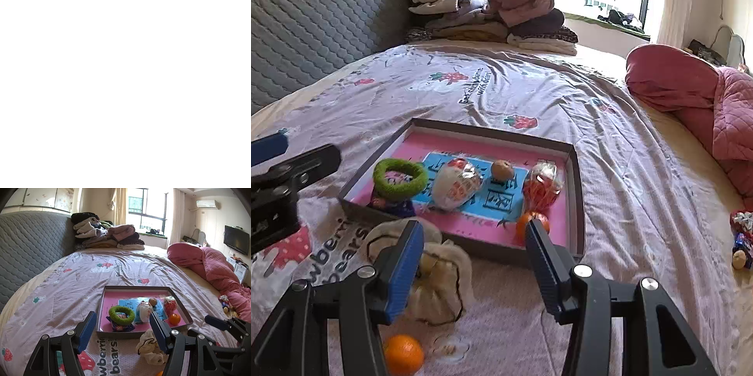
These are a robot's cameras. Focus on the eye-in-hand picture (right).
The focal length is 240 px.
### How wide is the wrapped white bun at (458, 188), so I know how far to open the claw in inches?
About 2.7 inches.

### What's the z-distance of the red packet at (543, 188) from the camera in inches?
About 11.0 inches.

### So how far away from us is the wrapped white bun at (458, 188) in this picture in inches?
About 10.9 inches.

